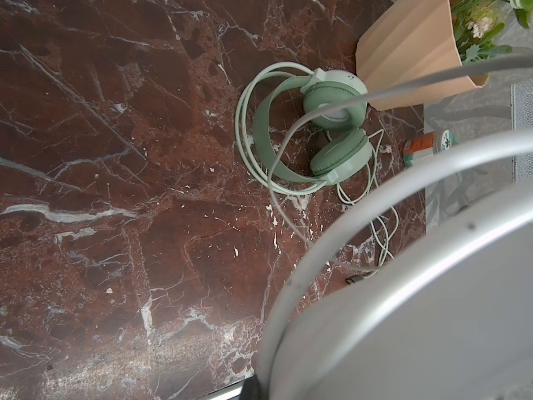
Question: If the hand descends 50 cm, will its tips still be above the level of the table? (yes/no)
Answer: No

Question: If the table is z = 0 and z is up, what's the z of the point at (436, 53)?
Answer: 15.7 cm

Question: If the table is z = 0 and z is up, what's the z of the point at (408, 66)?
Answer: 11.1 cm

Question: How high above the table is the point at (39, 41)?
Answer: 0.0 cm

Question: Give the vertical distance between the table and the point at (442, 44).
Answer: 16.9 cm

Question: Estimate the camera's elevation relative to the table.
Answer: 35.5 cm

